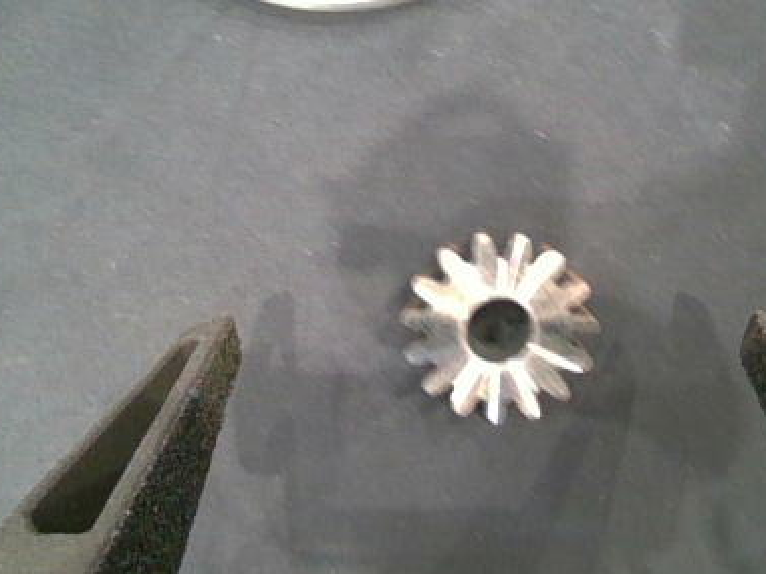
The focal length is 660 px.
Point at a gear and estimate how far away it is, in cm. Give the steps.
Pixel: (498, 319)
Endpoints: (450, 395), (553, 251)
Size in pixels = √((553 − 450)² + (395 − 251)²) = 177 px
Real size ≈ 4.0 cm
Depth = focal length × real size ÷ size in pixels = 660 × 4.0 ÷ 177 = 14.9 cm
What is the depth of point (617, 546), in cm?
17.9
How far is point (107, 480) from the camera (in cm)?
8.9
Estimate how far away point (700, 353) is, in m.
0.164
